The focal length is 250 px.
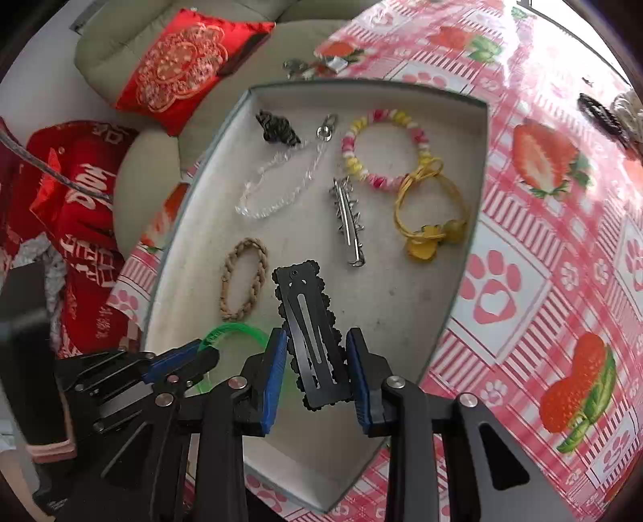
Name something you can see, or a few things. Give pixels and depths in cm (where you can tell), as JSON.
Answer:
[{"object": "black scalloped hair clip", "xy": [309, 321], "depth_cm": 12.7}, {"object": "pink strawberry cloth", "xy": [543, 201]}]

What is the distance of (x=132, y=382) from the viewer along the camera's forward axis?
0.125 m

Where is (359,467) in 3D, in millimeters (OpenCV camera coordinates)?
(26, 114, 111)

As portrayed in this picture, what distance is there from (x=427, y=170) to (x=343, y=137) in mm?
71

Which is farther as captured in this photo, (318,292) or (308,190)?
(308,190)

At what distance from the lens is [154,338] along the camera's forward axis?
19.6 centimetres

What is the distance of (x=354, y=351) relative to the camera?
9.8 cm

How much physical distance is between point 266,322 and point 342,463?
119mm

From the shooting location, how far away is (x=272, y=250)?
0.179 meters

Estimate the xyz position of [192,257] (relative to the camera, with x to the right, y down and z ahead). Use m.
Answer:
(-0.113, -0.015, 0.210)

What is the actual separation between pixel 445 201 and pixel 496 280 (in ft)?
0.194

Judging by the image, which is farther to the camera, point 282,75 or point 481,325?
point 282,75

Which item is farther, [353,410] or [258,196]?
[258,196]

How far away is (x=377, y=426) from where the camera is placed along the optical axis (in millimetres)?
63

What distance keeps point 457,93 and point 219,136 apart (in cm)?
19.8

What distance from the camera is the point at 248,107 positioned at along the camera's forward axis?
19.5cm

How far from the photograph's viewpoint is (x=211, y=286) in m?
0.198

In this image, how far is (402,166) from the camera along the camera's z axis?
0.490ft
